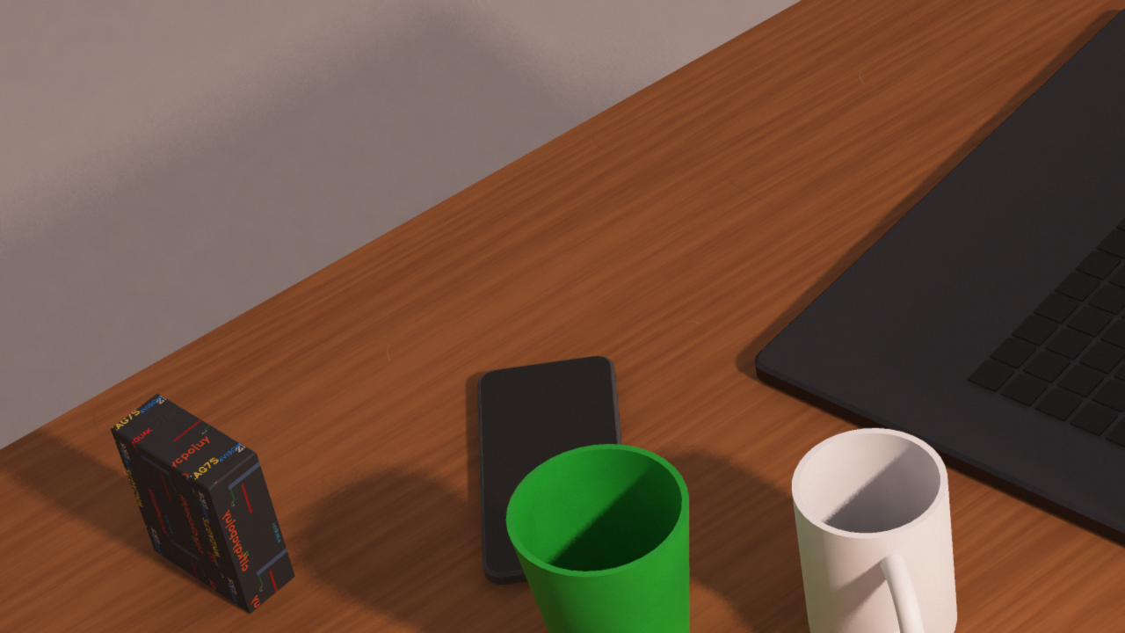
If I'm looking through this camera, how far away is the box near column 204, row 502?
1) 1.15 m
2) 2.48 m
1
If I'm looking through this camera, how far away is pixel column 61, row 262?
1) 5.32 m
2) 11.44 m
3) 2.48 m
3
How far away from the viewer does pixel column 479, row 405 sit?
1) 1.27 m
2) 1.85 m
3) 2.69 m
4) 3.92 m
1
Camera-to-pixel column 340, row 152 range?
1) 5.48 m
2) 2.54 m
2
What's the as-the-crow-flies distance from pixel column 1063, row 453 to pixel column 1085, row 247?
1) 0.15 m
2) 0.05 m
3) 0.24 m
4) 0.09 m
1
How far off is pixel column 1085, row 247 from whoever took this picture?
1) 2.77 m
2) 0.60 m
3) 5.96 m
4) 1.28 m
4
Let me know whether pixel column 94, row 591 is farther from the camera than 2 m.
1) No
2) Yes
1
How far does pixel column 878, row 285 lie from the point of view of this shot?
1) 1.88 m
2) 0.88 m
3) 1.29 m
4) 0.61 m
3
